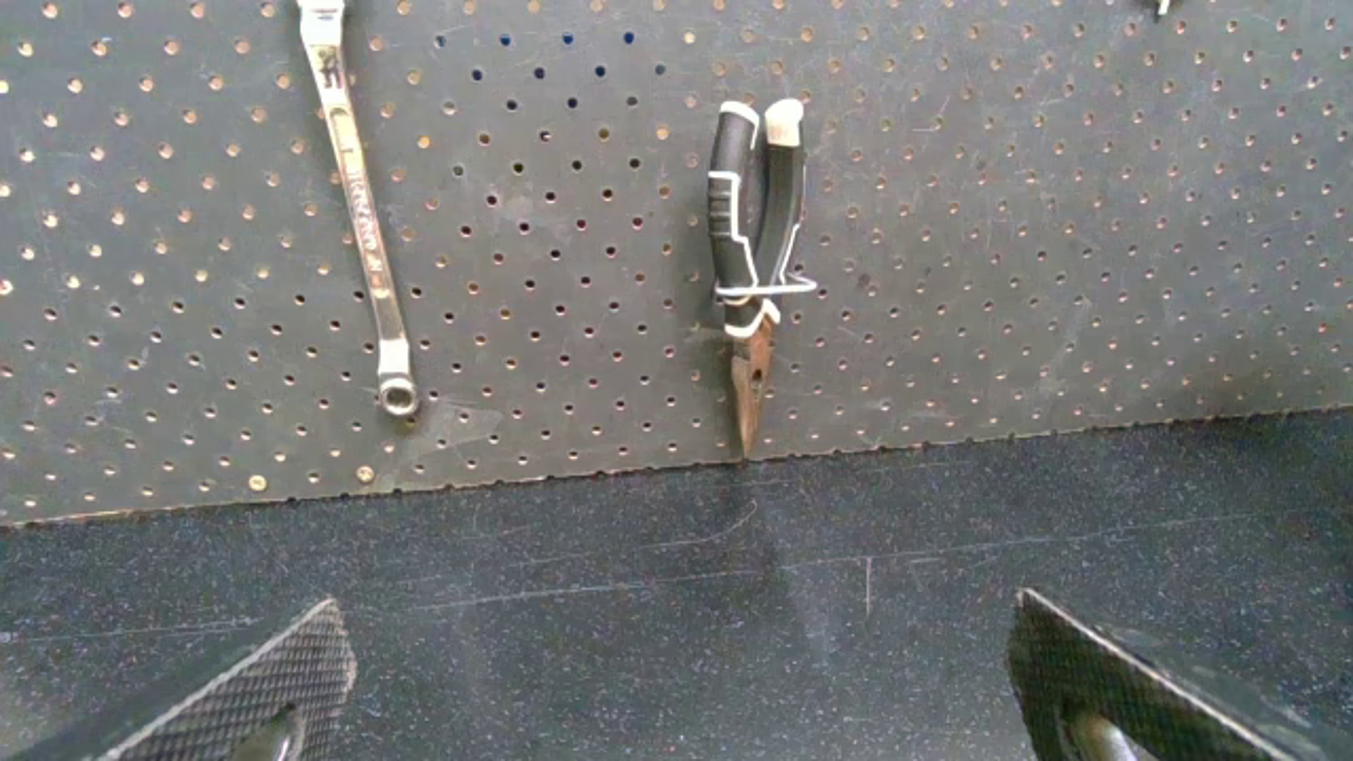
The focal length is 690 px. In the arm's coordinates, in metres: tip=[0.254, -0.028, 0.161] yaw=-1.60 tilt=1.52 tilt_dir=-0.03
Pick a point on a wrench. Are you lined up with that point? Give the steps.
Wrench: pixel (362, 201)
Where the gripper would land, going straight down: below the image
Gap right in the image ~ -0.141 m
Gap up in the image ~ 0.214 m
Image right, in the arm's axes = (cos(yaw), sin(yaw)) = (cos(-1.60), sin(-1.60)) = (-0.029, -1.000)
Image up, in the arm's axes = (-sin(yaw), cos(yaw)) = (1.000, -0.029)
Move = gap right * image right + gap up * image up = -0.141 * (-0.029, -1.000) + 0.214 * (1.000, -0.029) = (0.218, 0.135) m
New position = tip + move = (0.254, -0.028) + (0.218, 0.135) = (0.472, 0.107) m
Distance to move = sqrt(0.218**2 + 0.135**2) = 0.256 m
Lined up (within 0.02 m)? 0.256 >= 0.02, so no
